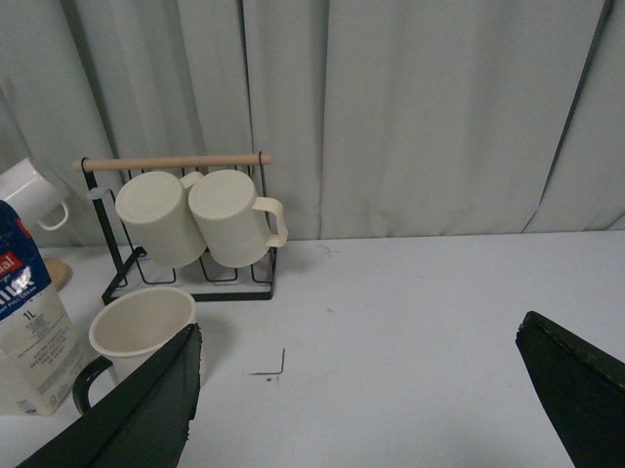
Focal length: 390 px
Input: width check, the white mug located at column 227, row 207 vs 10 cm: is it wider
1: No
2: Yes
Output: 1: No
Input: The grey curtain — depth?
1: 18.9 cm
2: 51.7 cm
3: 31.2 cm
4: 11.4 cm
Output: 2: 51.7 cm
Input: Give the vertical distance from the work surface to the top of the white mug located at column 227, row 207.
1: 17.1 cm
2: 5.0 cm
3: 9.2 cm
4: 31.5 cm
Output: 1: 17.1 cm
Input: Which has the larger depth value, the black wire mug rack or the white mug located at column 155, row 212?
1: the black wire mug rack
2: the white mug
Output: 1: the black wire mug rack
